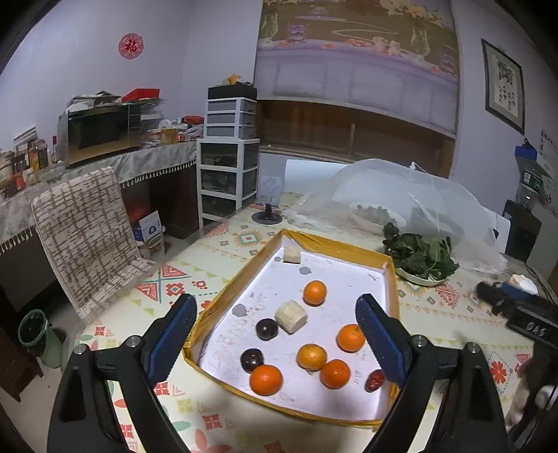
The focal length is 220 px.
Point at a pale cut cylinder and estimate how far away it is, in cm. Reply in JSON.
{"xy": [291, 316], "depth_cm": 24.8}
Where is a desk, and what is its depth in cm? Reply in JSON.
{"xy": [195, 279], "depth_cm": 33.5}
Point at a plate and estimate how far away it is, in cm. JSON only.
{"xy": [420, 280], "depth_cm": 34.9}
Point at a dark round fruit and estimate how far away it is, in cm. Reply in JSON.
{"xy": [252, 359], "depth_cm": 19.7}
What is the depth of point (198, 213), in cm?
167.6
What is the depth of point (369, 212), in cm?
57.7
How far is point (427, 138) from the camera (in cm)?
116.9
